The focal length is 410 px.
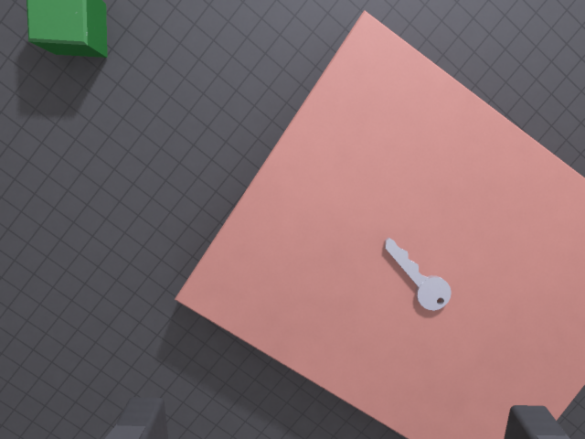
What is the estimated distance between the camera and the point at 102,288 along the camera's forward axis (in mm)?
243

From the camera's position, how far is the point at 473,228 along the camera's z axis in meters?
0.221

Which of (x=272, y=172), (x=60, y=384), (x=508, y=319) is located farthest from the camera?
(x=60, y=384)

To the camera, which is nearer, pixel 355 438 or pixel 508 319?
pixel 508 319

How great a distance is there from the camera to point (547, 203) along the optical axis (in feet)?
0.726

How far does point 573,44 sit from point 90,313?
327 millimetres

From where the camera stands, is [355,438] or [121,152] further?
[355,438]

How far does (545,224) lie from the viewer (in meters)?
0.223

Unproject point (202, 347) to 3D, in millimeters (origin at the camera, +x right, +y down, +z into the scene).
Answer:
(-56, 79, 253)

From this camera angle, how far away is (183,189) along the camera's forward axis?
23.8cm

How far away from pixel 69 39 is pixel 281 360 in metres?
0.195

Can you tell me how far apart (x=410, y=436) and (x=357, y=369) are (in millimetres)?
53

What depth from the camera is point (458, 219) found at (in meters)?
0.220

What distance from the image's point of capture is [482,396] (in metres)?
0.236

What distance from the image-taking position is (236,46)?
0.748 feet

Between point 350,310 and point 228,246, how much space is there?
7.5 cm

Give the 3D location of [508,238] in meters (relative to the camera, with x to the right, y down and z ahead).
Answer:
(0.118, 0.010, 0.223)
